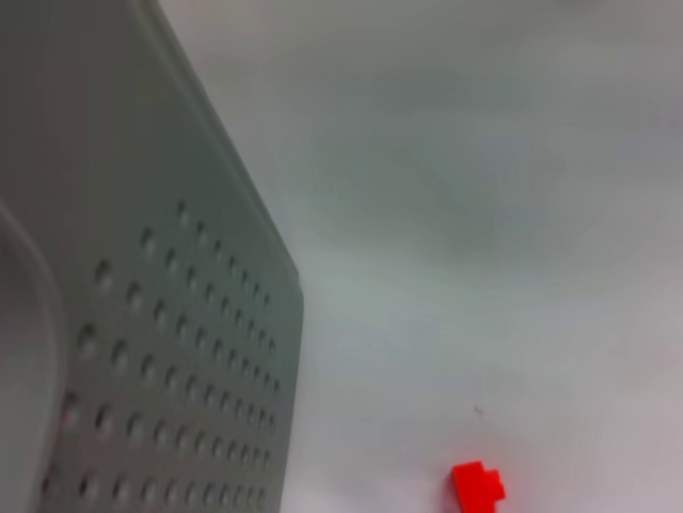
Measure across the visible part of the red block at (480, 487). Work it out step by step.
True span ≈ 1.5 cm
Endpoints: (454, 487), (504, 487)
Span in pixels = 504 − 454 = 50 px
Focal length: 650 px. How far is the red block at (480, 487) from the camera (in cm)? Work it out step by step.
Distance from the camera = focal length × true span / span in pixels = 650 × 1.5 / 50 = 19.5 cm
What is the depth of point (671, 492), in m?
0.199
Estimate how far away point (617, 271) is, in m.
0.223
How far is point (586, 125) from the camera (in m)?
0.243
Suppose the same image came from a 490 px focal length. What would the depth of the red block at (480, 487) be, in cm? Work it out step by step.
Distance from the camera = focal length × true span / span in pixels = 490 × 1.5 / 50 = 14.7 cm
